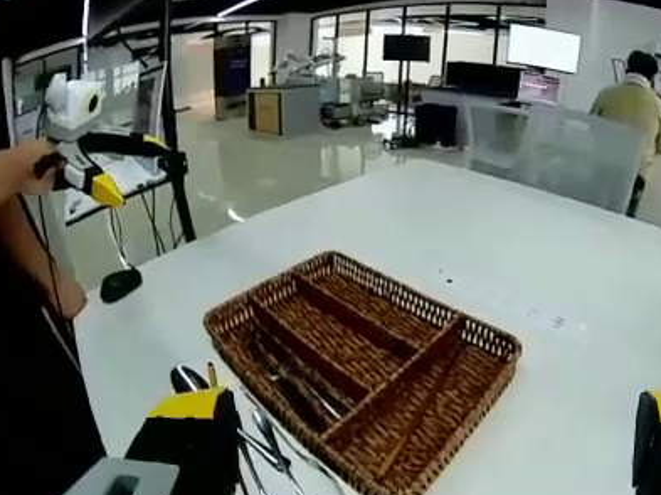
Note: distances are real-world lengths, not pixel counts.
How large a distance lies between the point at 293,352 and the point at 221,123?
22.880ft

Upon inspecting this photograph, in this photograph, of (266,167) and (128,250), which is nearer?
(128,250)

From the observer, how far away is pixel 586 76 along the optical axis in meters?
3.393

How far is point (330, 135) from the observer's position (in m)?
5.467

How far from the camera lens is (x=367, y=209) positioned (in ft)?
2.835

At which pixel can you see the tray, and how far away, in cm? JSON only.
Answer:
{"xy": [465, 383], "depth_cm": 38.8}

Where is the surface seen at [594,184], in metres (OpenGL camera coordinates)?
(0.857, 0.213, -0.918)

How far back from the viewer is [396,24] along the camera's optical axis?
528.0 cm

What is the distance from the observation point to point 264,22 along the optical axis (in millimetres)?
6197

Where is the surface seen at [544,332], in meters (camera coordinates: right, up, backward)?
(0.310, -0.132, -0.447)

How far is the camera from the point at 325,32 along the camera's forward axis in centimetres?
601.2

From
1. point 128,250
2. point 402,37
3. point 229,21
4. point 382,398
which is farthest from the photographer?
point 229,21

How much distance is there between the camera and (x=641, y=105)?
50.74 inches

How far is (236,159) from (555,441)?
4.777 m

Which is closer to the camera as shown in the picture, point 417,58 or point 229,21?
point 417,58

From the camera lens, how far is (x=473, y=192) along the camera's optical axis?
3.060ft

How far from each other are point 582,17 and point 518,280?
5.091 m

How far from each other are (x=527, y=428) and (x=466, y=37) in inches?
239.09
